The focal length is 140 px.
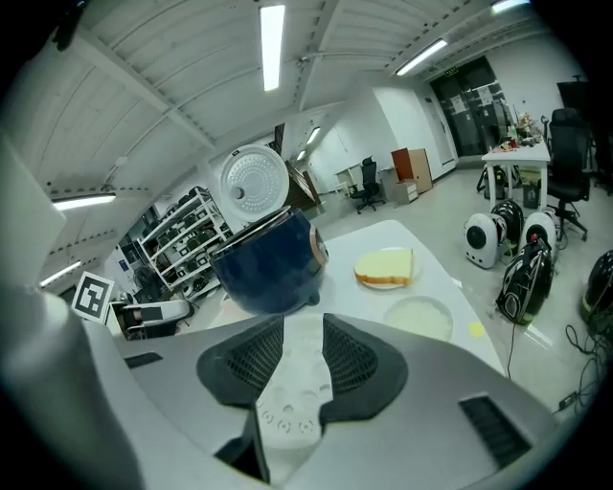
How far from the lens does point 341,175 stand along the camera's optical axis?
3.978 metres

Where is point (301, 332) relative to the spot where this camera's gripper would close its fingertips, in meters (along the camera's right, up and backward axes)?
(0.001, -0.129, -0.158)

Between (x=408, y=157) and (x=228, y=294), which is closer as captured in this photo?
(x=228, y=294)

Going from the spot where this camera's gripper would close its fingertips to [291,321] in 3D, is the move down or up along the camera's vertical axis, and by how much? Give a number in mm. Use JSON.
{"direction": "down", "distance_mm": 106}

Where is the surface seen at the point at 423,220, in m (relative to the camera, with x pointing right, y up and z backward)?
(1.619, 0.296, -1.621)

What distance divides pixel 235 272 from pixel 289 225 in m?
0.142

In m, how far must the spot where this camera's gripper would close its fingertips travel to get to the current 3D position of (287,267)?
0.172

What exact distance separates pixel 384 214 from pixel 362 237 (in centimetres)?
225.4

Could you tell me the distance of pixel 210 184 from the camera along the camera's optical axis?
264.3 centimetres

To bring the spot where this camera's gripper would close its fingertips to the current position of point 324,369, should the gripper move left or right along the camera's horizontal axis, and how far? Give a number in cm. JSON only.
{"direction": "right", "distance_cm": 3.9}

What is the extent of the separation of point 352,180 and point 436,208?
2454mm

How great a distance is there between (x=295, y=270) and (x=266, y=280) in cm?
6.0

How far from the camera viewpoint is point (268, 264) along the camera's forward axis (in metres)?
0.264

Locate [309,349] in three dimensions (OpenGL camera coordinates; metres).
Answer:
(0.011, -0.196, -0.228)

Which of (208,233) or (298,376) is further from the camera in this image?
(208,233)

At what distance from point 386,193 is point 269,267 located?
10.821 feet

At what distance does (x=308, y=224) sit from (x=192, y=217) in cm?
315.1

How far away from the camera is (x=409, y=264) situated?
0.845ft

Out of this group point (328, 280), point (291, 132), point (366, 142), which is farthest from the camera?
point (291, 132)

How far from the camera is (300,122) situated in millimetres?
3327

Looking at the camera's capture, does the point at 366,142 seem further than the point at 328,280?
Yes

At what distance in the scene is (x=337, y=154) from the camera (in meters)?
4.101

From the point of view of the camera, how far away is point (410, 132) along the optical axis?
6.986ft

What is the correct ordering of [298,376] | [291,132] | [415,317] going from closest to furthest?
[415,317]
[298,376]
[291,132]

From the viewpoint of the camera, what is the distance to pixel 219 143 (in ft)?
8.010

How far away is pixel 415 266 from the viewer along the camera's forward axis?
0.262 metres

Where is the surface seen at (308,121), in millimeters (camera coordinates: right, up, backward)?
(140, 3485, -3436)
